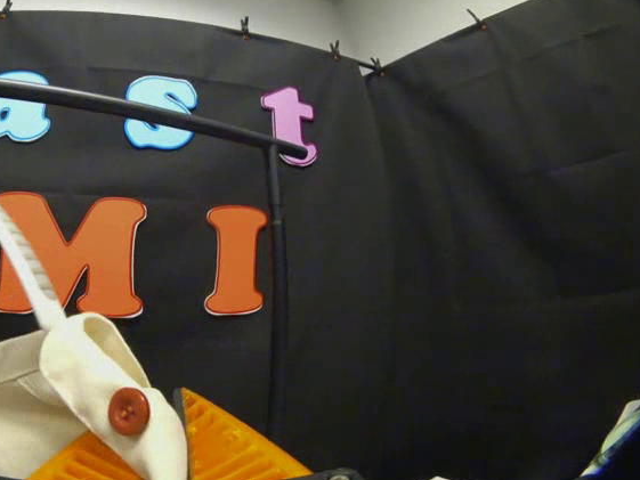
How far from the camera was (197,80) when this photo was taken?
956mm

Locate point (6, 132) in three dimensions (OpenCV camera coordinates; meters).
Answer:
(-0.740, -0.310, 0.610)

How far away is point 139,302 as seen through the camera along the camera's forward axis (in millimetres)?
753

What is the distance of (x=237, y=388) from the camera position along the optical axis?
0.827 metres

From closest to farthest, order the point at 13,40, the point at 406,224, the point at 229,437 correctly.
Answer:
the point at 229,437, the point at 13,40, the point at 406,224

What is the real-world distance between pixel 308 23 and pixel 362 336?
2.128 m

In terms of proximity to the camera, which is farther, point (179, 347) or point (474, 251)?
point (474, 251)

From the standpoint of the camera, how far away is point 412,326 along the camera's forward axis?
3.887ft

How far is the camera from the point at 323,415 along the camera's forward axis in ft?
3.275

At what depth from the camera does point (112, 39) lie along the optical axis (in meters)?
0.808

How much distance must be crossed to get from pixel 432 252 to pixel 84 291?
3.390 feet

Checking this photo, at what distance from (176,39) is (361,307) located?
1.123m

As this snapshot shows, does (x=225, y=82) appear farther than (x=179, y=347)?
Yes

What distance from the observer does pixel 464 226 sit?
1.116 m

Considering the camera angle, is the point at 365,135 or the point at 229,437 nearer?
the point at 229,437

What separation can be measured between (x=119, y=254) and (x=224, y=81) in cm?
68.2

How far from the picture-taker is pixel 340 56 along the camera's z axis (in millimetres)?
1325

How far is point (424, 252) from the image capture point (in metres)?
1.203

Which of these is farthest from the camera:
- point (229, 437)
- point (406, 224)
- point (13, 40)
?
point (406, 224)

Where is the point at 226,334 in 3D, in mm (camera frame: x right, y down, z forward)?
(-214, 263, 845)

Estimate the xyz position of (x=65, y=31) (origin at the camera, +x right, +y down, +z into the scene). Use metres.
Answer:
(-0.673, -0.726, 0.719)

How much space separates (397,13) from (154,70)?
1.710m

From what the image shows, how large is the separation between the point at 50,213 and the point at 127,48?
24.56 inches
